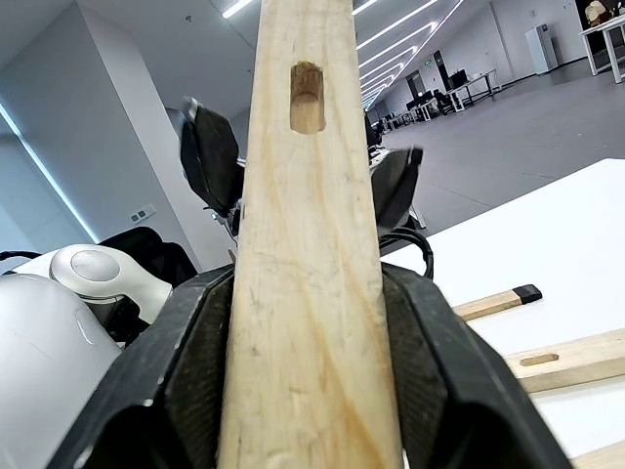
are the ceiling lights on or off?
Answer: the ceiling lights are on.
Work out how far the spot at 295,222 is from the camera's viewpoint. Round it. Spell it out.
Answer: Eight centimetres
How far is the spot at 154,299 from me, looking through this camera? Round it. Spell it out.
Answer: Thirty-two centimetres
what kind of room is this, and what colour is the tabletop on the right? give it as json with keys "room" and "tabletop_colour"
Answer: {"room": "open office or lab", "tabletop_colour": "white"}
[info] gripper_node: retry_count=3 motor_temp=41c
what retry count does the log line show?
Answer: the log line shows a retry count of 3.
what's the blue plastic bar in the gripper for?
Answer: the bar in the gripper isn't blue plastic, it's pale wood, and i can't tell for sure what it's for.
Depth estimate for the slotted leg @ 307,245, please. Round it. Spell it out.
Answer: Eight centimetres
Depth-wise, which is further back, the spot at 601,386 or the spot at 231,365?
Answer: The spot at 601,386
